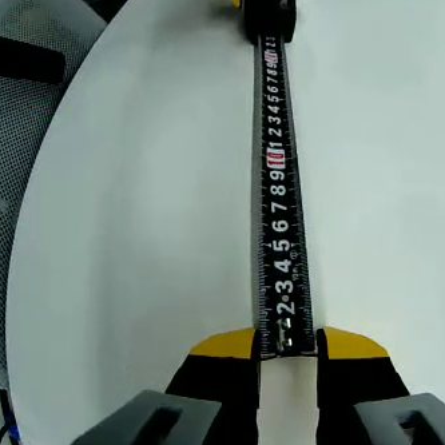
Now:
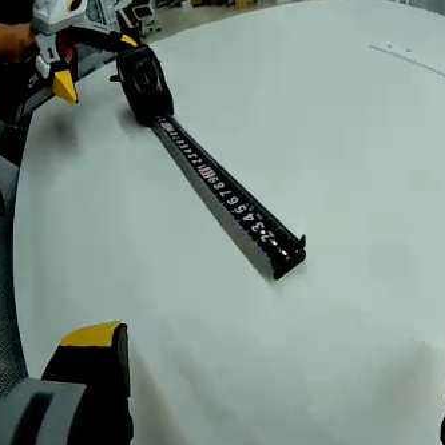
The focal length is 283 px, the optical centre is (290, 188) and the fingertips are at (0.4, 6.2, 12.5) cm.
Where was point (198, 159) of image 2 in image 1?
[278, 130]
